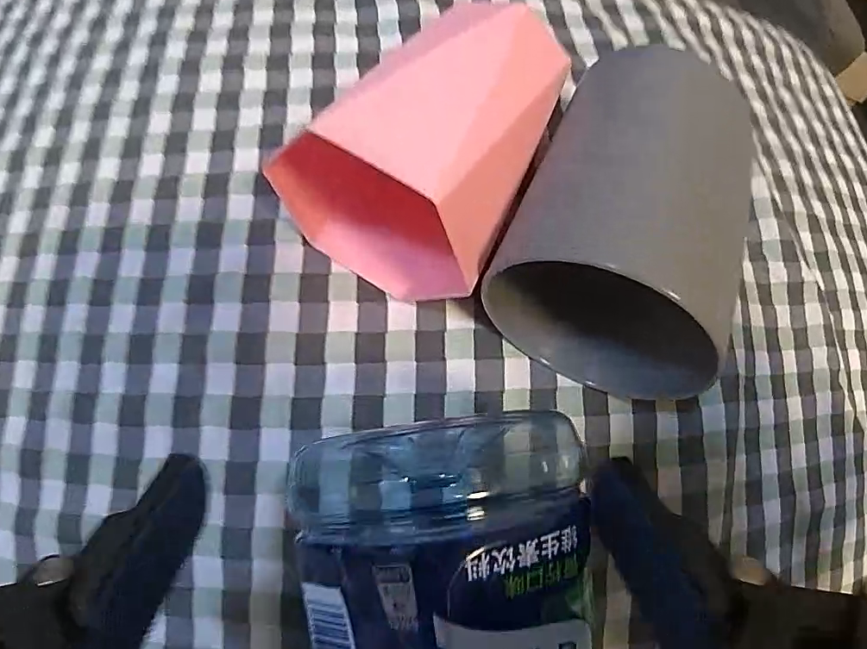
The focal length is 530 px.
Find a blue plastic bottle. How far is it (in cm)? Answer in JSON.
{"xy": [469, 624], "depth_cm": 8.3}
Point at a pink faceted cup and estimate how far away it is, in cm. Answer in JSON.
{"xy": [418, 157], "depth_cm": 12.0}
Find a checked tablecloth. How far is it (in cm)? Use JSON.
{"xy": [72, 262], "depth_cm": 16.5}
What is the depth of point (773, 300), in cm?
18.8
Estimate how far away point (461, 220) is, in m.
0.126
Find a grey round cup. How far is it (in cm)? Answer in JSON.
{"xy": [635, 218], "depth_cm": 11.2}
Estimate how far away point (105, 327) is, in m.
0.159
